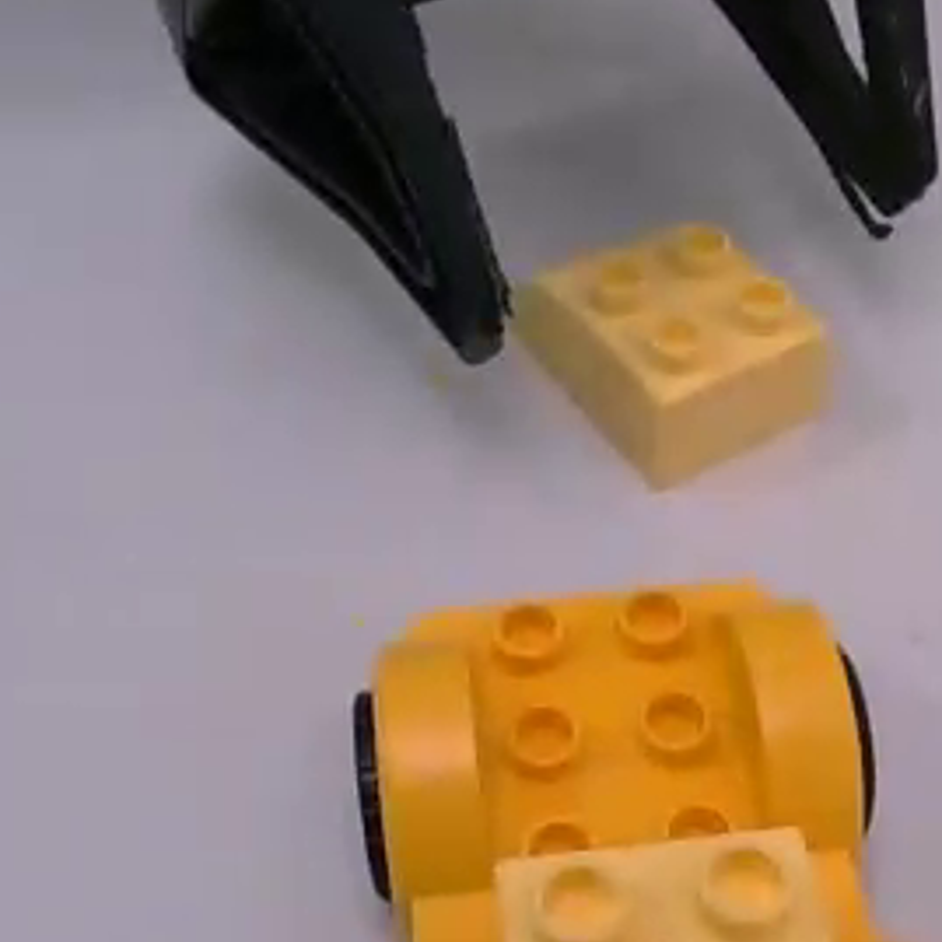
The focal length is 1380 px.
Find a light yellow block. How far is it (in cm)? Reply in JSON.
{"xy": [691, 355], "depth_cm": 20.8}
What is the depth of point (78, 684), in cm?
20.2
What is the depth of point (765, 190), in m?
0.270
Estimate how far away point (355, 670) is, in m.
0.202
